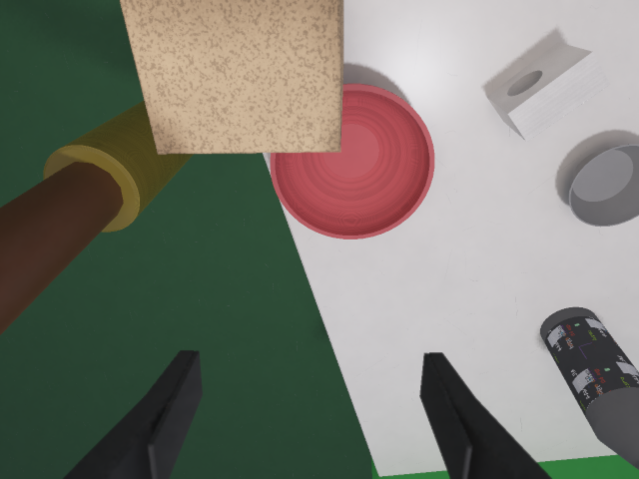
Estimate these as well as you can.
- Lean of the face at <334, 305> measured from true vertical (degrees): 90
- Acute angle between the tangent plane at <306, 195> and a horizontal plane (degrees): 48
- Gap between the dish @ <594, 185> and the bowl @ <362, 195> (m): 0.123
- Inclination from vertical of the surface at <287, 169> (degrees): 35
